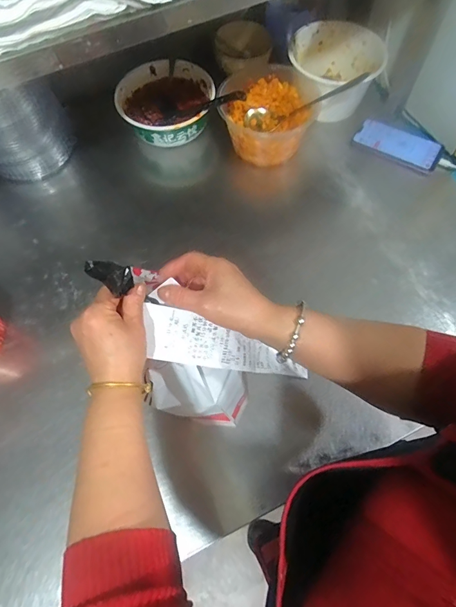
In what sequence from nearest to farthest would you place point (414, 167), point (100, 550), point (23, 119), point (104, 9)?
point (100, 550), point (104, 9), point (23, 119), point (414, 167)

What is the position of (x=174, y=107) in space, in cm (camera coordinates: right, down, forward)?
(-9.9, -36.1, 70.0)

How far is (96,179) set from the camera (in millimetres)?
714

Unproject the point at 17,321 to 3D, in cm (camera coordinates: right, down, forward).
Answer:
(-32.9, 2.8, 59.2)

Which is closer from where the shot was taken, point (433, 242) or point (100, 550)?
point (100, 550)

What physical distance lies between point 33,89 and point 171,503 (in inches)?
26.81

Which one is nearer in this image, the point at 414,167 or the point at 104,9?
the point at 104,9

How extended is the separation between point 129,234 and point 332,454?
0.465m

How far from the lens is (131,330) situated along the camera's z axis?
0.349 metres

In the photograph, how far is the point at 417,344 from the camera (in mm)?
343

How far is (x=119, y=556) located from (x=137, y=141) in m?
0.692

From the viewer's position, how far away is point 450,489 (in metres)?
0.208

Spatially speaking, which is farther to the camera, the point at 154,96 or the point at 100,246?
the point at 154,96

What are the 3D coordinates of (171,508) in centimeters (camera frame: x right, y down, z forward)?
(-7.3, 26.4, 48.8)

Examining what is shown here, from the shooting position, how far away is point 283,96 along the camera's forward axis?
67.7 centimetres

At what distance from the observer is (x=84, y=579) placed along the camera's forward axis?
0.777ft

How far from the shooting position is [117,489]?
275 mm

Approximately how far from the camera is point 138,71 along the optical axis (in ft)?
2.276

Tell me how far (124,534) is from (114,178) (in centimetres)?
62.2

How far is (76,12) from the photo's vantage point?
360 millimetres

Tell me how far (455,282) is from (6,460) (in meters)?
0.706

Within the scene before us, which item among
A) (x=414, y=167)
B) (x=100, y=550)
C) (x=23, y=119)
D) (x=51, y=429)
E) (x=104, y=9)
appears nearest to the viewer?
(x=100, y=550)

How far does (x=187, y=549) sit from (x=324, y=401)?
0.254 m
